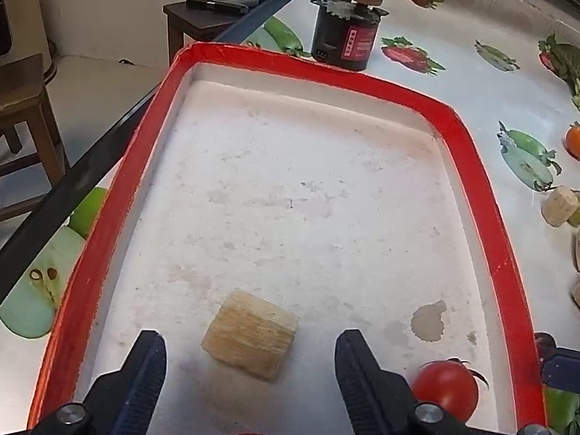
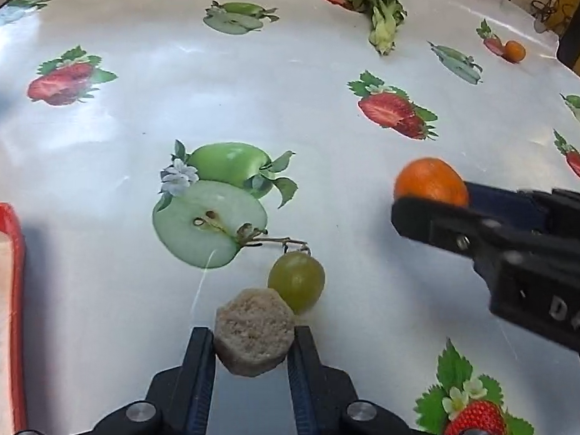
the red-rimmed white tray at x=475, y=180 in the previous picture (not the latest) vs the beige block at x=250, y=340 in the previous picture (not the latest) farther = The red-rimmed white tray.
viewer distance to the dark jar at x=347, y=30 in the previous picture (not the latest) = 30 cm.
